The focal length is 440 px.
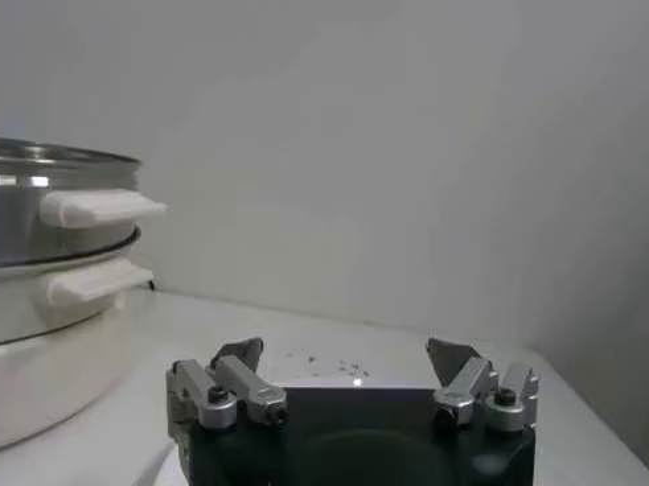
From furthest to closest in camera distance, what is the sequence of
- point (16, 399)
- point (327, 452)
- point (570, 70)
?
point (570, 70), point (16, 399), point (327, 452)

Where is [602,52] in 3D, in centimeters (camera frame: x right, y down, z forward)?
(37.5, -25.8, 58.9)

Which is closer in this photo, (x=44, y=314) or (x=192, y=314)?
(x=44, y=314)

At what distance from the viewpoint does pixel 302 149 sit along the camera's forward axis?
657mm

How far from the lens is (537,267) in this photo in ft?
2.097

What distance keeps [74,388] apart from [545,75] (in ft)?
2.170

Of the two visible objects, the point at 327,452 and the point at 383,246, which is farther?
the point at 383,246

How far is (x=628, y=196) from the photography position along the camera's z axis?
608 millimetres

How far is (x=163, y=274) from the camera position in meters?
0.713

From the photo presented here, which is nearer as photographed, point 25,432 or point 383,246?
point 25,432

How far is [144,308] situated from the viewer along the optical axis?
2.091 ft

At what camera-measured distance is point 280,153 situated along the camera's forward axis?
663 mm

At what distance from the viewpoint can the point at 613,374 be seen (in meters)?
0.654

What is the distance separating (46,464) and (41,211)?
0.606 ft

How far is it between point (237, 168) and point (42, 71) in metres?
0.343

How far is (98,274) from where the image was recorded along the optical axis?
34.0cm

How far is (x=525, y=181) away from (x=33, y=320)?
1.968 ft

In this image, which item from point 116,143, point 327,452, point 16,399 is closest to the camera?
point 327,452

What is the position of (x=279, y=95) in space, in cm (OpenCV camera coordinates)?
(-6.7, -21.8, 65.1)

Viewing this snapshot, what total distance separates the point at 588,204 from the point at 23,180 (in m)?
0.660

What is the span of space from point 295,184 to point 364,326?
0.808ft

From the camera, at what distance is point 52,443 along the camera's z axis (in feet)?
1.111

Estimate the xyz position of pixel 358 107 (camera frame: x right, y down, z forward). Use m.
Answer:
(0.050, -0.195, 0.634)
